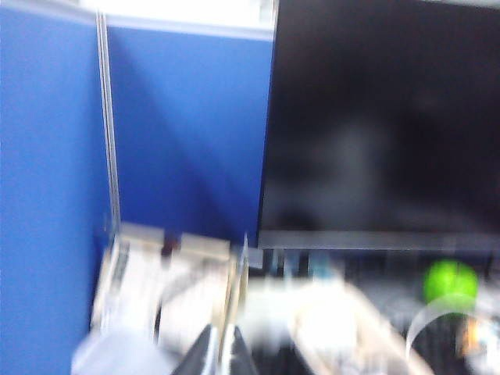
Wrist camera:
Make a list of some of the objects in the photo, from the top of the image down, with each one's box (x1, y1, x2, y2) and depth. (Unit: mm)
black monitor: [259, 0, 500, 251], 485 mm
blue partition panel: [1, 8, 109, 375], 375 mm
blue partition panel: [109, 27, 272, 242], 578 mm
green ball: [423, 260, 478, 310], 569 mm

